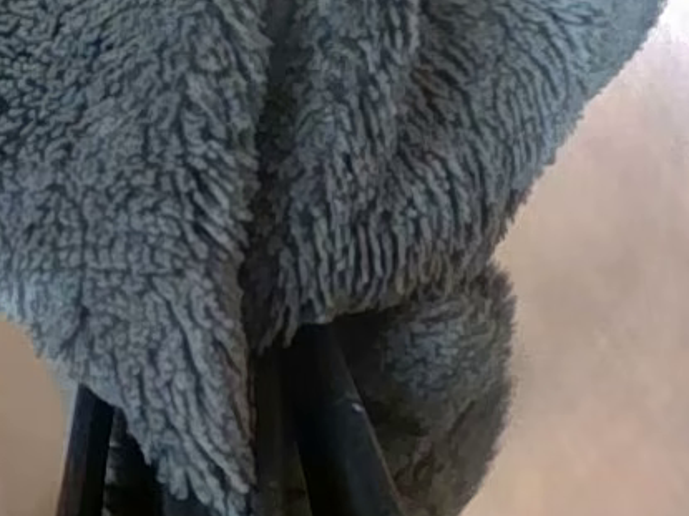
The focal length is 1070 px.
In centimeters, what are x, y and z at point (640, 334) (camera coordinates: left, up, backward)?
(-11.0, -3.1, -44.5)

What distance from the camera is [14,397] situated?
48.4 cm

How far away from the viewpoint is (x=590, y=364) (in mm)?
452

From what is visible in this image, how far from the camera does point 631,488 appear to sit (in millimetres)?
474

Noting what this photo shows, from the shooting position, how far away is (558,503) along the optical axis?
480 mm

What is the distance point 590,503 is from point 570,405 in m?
0.049

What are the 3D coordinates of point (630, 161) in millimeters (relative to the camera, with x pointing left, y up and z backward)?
(-99, 33, -419)

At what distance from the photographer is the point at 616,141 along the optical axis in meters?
0.416

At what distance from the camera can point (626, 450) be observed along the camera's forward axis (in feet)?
1.531

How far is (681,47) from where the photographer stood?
400 millimetres

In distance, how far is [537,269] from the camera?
1.435 ft

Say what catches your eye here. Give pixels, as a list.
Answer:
- cloth [213,70]
